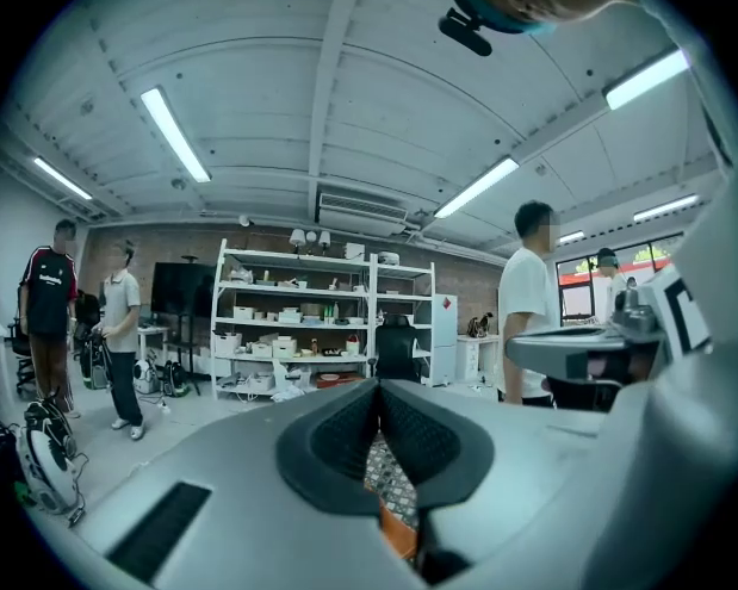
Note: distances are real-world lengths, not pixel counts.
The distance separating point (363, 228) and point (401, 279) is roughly 1.10 metres.
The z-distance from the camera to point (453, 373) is 2.66 metres.
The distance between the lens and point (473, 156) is 1.49 metres.
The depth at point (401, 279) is 3.13 metres.
